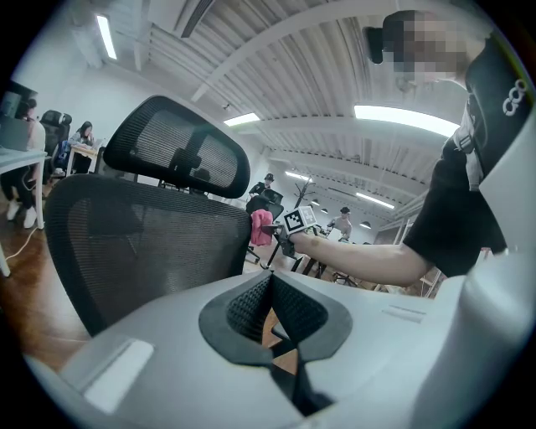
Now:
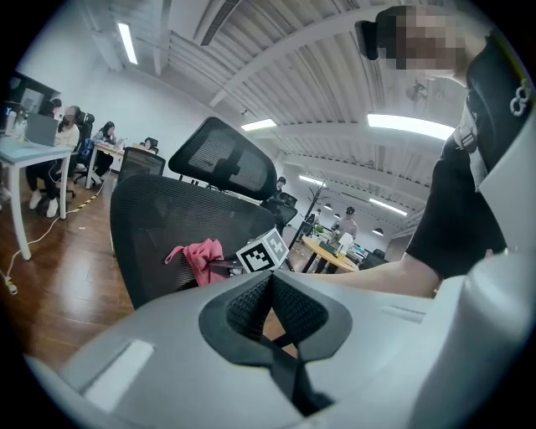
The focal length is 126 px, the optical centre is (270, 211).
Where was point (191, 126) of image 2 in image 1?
hidden
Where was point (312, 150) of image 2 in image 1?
[298, 145]
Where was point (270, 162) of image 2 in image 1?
[242, 152]
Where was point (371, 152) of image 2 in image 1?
[357, 146]
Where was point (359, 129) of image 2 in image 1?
[345, 122]
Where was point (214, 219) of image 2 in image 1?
[171, 225]
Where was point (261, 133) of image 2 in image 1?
[245, 129]
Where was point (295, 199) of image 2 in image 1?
[280, 196]
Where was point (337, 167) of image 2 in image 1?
[323, 163]
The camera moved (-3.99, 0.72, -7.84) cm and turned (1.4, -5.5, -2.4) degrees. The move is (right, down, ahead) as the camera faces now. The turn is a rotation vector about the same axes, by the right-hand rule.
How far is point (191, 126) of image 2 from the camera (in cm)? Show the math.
Match in image 1: hidden, so can't triangulate
Depth ≈ 264.9 cm
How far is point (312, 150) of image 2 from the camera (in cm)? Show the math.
Match in image 1: (298, 145)
Lens distortion: too large to triangulate
Depth ≈ 364.2 cm
